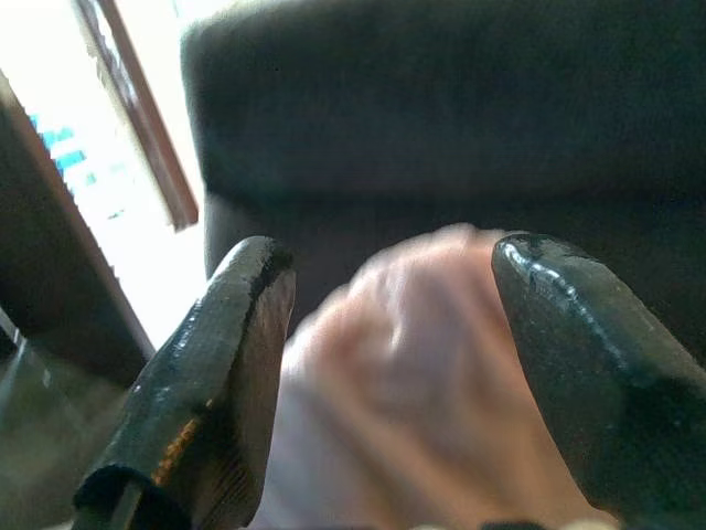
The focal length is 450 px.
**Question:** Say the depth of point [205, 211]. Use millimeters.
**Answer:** 595 mm from the camera.

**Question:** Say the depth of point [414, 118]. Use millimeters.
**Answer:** 379 mm from the camera.

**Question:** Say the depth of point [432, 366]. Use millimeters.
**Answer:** 113 mm from the camera.

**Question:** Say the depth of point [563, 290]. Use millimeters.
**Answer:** 70 mm from the camera.

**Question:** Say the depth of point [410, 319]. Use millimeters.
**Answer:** 118 mm from the camera.

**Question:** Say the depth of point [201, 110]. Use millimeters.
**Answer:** 509 mm from the camera.

